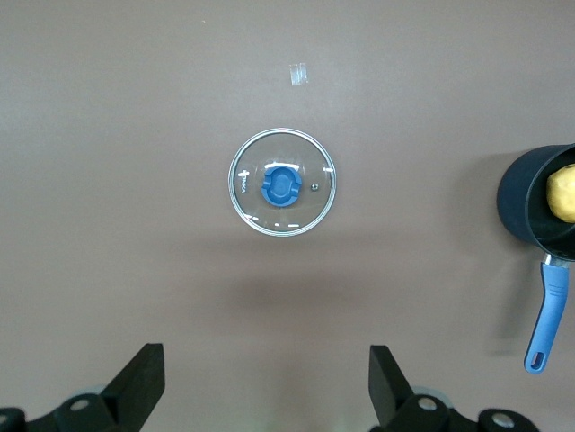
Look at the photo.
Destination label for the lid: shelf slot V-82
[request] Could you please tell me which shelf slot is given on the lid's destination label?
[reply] The label gives shelf slot V-82.
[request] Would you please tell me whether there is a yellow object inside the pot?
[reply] Yes, there is.
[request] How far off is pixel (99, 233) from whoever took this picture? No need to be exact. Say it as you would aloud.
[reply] Fifty-eight centimetres.
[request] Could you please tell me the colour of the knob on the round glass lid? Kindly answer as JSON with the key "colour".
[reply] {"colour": "blue"}
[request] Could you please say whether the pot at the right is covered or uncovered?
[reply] The pot is uncovered.
